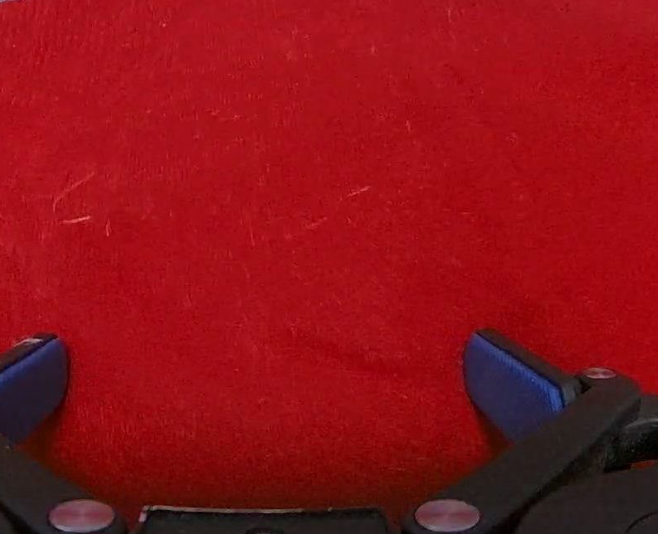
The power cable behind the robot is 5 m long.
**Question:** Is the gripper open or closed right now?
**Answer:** It is open.

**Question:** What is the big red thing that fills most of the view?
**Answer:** It looks like a piece of red fabric with a slightly fuzzy surface.

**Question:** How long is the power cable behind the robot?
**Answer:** The power cable behind the robot is 5 m long.

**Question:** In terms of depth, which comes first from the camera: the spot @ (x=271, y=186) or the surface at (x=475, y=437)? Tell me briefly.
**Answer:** Closer: the surface at (x=475, y=437)

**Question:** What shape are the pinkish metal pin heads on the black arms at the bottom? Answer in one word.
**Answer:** Round

